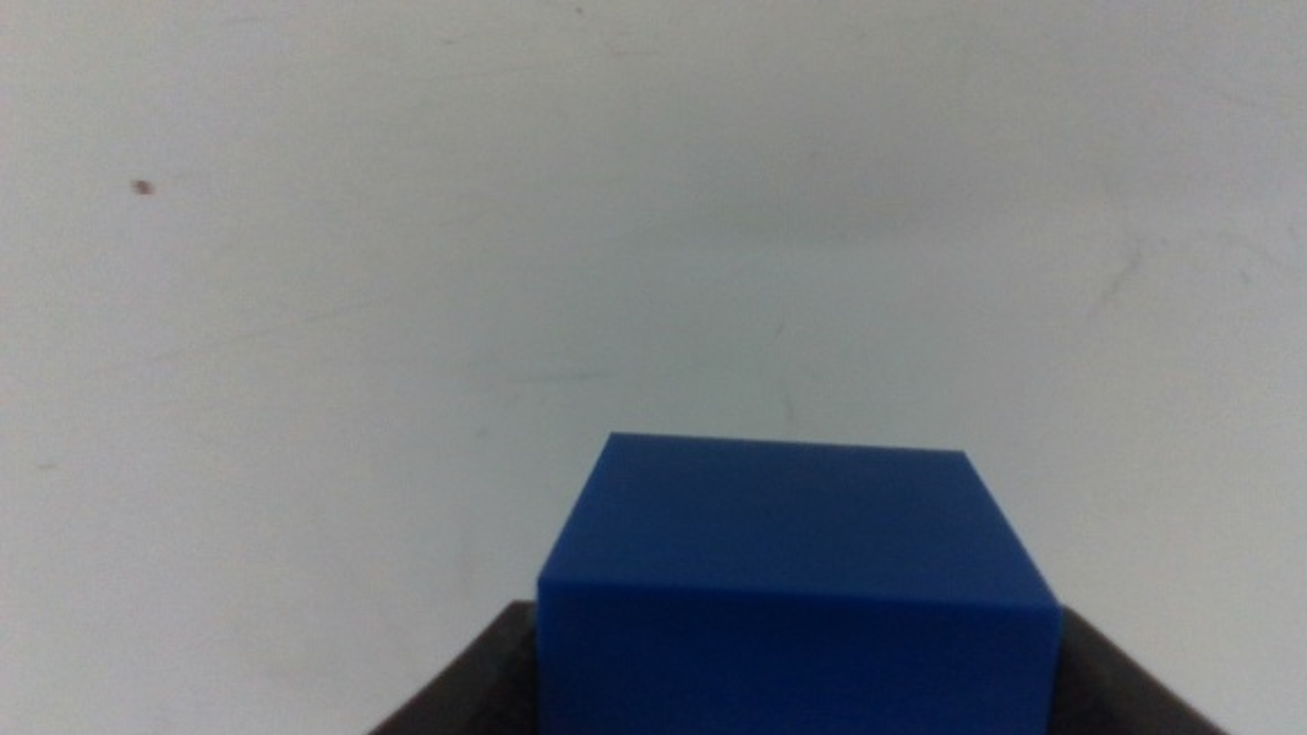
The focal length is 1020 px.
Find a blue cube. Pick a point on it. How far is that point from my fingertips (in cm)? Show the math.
Where the fingertips would meet: at (771, 688), depth: about 11.9 cm
Blue cube: at (801, 609), depth: about 10.2 cm
Ahead = object depth - fingertip depth = 10.2 - 11.9 = -1.7 cm
Right of the fingertips: about 0.2 cm
Down from the fingertips: about -1.2 cm
Total distance = sqrt(ahead^2 + right^2 + down^2) = sqrt((-1.7)^2 + 0.2^2 + (-1.2)^2) = 2.1 cm
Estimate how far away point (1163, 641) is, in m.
0.24
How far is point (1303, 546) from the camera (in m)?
0.24
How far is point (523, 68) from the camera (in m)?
0.22
